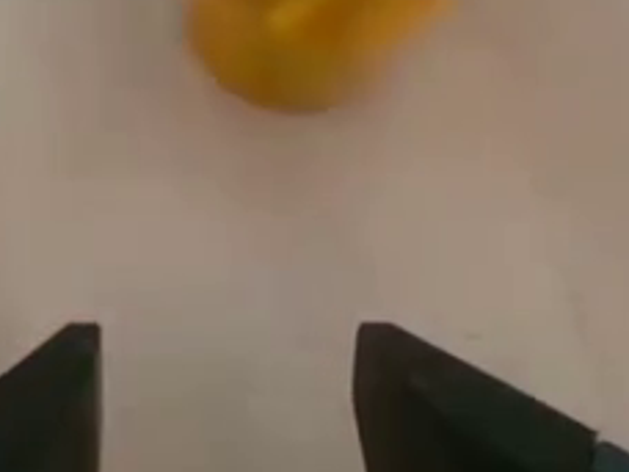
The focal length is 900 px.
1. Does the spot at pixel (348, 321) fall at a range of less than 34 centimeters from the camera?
Yes
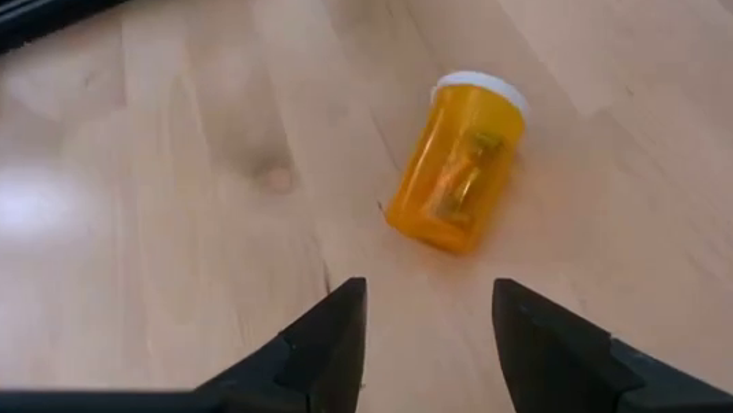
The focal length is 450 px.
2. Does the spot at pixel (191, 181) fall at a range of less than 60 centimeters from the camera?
Yes
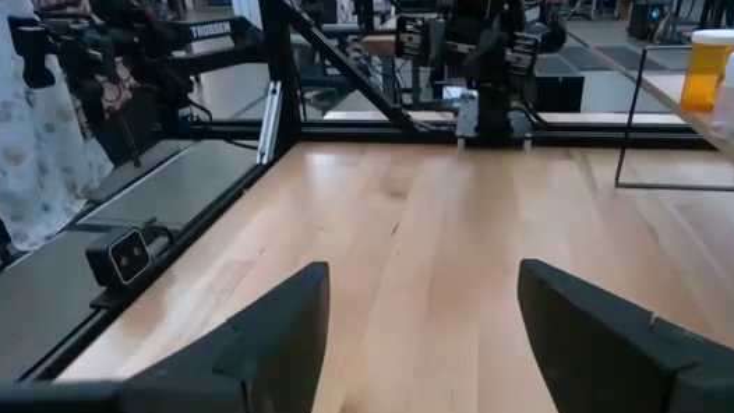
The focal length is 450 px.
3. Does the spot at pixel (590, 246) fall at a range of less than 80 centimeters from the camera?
Yes
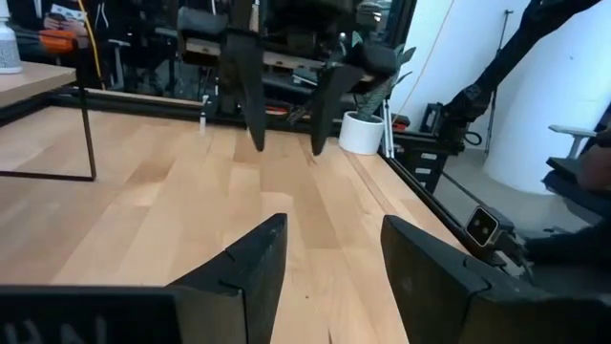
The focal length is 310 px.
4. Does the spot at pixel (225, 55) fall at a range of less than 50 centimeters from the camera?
Yes
